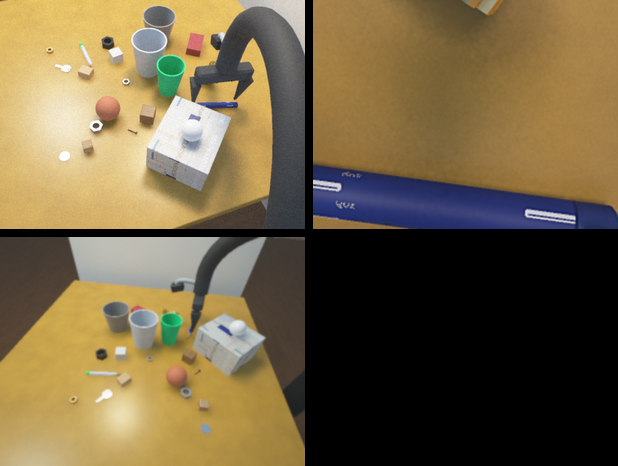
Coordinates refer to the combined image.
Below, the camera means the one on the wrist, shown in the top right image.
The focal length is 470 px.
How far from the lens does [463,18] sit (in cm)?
12.5

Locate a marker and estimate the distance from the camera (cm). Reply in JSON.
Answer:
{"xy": [401, 201], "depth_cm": 13.0}

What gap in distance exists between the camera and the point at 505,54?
5.08 inches

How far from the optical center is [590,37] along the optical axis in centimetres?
12.8

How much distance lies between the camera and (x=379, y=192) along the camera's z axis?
130 millimetres

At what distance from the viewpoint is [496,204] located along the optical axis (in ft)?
0.435

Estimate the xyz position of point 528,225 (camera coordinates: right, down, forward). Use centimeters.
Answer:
(1.7, 3.1, 13.2)

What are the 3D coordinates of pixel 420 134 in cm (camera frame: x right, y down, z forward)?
(-1.3, 0.6, 13.7)

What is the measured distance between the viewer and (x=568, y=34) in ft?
0.419

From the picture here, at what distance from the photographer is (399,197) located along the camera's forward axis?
0.130 m

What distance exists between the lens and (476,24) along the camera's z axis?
0.413ft
